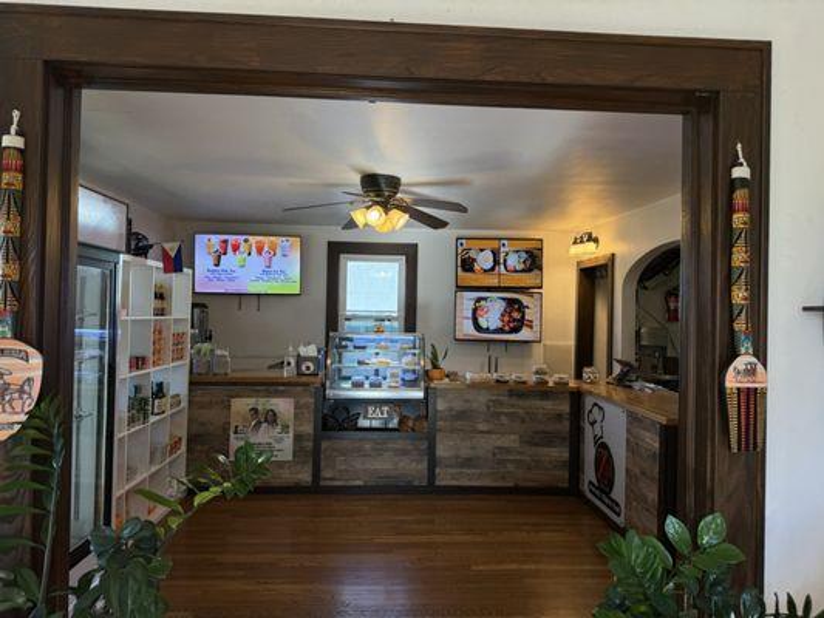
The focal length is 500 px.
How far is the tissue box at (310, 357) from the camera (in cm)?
425.8
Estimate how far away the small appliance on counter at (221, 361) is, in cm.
423.0
